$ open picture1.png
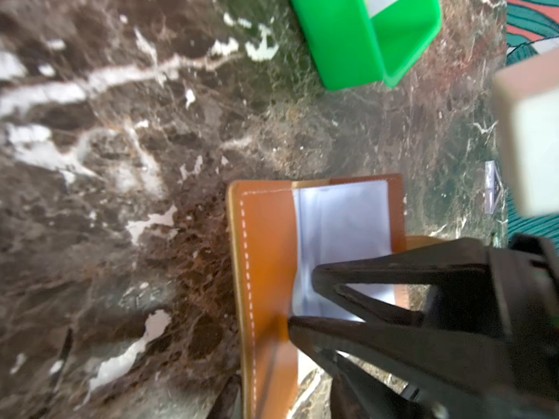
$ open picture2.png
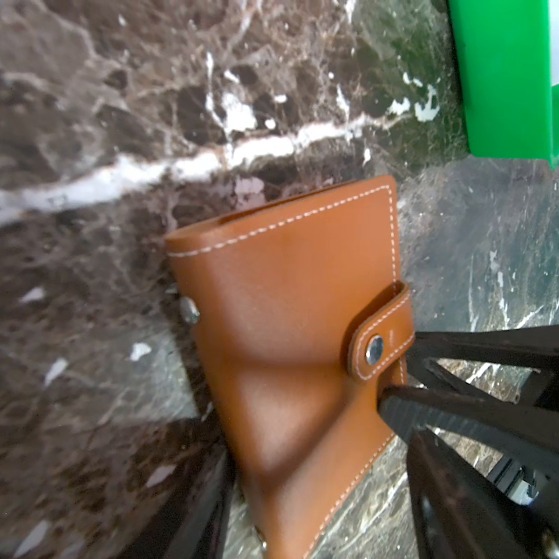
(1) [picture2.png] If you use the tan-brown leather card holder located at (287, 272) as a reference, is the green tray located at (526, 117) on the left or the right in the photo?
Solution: Right
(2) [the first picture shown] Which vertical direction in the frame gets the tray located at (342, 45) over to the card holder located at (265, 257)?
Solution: Down
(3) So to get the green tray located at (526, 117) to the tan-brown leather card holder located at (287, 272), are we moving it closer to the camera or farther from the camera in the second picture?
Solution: Closer
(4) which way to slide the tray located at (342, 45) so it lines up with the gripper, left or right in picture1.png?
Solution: Left
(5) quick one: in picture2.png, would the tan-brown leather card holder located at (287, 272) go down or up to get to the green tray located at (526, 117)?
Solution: Up
